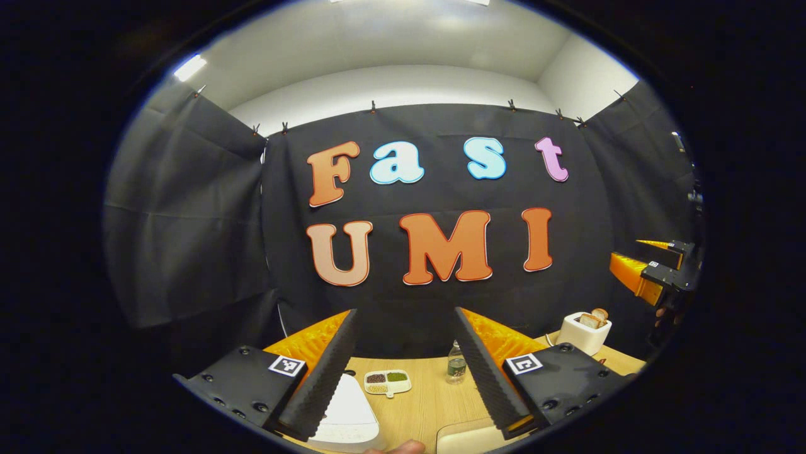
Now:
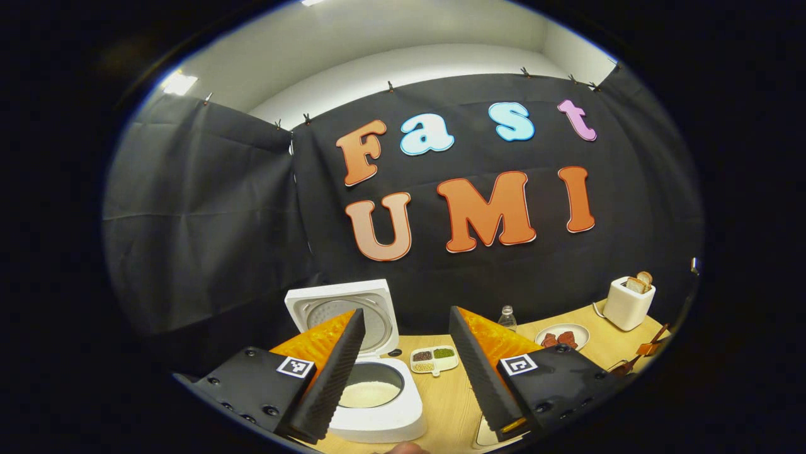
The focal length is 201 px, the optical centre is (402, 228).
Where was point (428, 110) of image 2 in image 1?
[404, 138]
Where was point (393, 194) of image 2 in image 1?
[355, 221]
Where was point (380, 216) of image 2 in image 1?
[341, 242]
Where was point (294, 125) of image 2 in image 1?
[270, 133]
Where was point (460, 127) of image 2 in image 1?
[432, 159]
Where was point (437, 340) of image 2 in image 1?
[391, 364]
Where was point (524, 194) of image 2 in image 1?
[485, 233]
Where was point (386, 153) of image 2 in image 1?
[355, 178]
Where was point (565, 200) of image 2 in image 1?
[524, 241]
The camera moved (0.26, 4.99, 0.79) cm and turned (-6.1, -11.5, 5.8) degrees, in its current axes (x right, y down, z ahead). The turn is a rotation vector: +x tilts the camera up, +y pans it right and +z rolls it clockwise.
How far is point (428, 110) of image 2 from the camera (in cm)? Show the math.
Same point in image 1: (404, 138)
Lens distortion: too large to triangulate
Depth by eye ≈ 77.9 cm
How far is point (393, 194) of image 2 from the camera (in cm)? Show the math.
Same point in image 1: (355, 221)
Lens distortion: small
Corrected for the turn = (355, 221) rotated by (6.1, 11.5, -5.8) degrees = (394, 203)
Shift in y = 203 - 194 = 9 px, too small to triangulate
Depth by eye ≈ 84.4 cm
